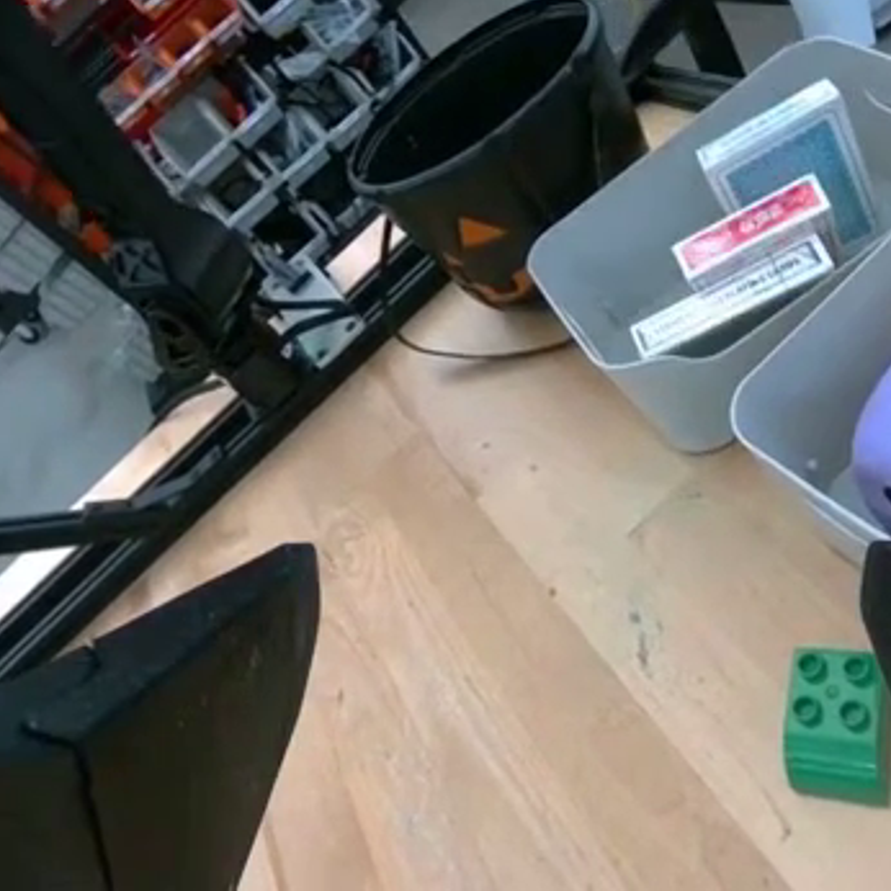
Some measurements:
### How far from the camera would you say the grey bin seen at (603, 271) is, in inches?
Maybe 18.2 inches.

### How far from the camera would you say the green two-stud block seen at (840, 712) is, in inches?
Maybe 11.2 inches.

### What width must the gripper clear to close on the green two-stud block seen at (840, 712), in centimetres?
The green two-stud block seen at (840, 712): about 3.4 centimetres.

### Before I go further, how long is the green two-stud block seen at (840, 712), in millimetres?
Somewhere around 49 millimetres.

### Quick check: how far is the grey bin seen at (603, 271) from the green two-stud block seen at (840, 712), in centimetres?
26.5 centimetres

